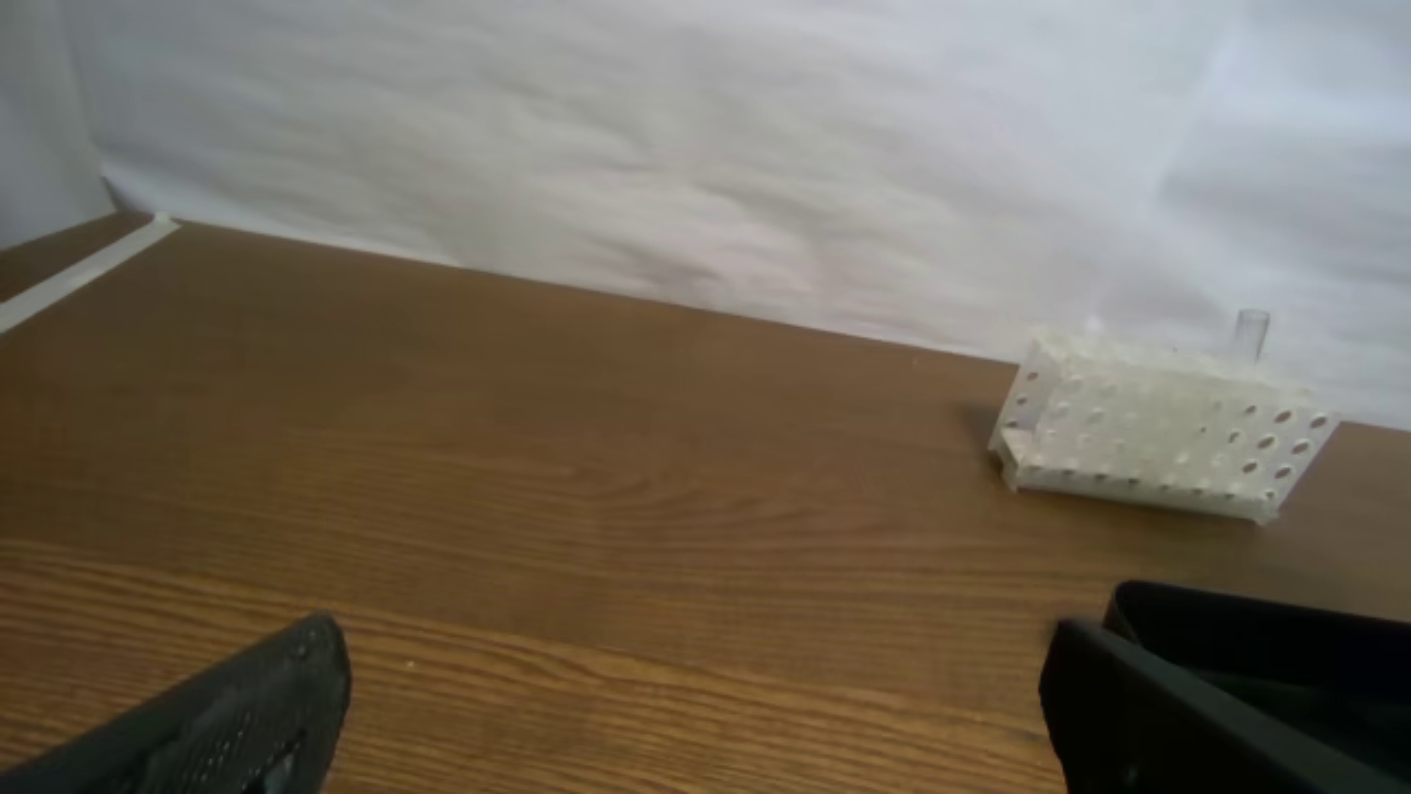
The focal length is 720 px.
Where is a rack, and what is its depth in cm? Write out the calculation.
Pixel: (1158, 431)
Opposite edges: (1007, 405), (1319, 450)
Apparent size = √((1319 - 1007)² + (450 - 405)²) = 315 px
True size ≈ 18.9 cm
Depth = focal length · true size / apparent size = 720 · 18.9 / 315 = 43.2 cm
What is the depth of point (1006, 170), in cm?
55.9
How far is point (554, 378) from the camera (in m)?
0.50
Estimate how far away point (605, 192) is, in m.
0.60
